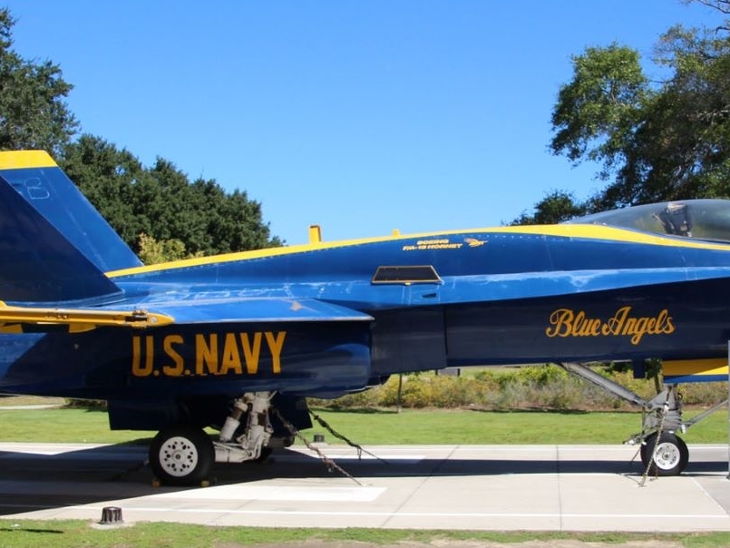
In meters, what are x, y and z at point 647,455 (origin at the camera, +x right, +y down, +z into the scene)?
(3.94, 2.53, 14.60)

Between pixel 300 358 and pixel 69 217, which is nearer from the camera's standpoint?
pixel 300 358

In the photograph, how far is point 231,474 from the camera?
1615 centimetres

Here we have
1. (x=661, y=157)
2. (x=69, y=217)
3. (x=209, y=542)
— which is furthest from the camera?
(x=661, y=157)

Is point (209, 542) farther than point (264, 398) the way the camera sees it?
No

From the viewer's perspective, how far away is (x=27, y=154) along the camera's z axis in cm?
1814

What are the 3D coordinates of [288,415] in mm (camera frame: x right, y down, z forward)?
(-1214, 2279, 17124)

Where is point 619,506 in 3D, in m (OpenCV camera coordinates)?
(2.98, 2.72, 12.28)

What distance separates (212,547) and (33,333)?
5.64 meters

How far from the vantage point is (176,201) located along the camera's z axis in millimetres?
53068

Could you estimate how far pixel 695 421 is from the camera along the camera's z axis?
14720 mm

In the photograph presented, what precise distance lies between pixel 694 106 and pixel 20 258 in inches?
864

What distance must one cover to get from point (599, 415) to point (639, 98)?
47.9ft

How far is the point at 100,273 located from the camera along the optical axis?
611 inches

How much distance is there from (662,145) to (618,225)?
60.7ft

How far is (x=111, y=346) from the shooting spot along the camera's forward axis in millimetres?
14715

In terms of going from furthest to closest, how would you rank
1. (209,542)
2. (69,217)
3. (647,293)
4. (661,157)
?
(661,157)
(69,217)
(647,293)
(209,542)

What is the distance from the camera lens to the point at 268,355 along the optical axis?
14328mm

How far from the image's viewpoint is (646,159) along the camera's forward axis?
34078 mm

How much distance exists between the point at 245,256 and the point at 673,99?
2044 centimetres

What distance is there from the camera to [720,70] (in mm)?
30013

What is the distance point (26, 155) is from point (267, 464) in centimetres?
645

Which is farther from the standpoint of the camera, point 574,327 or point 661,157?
point 661,157
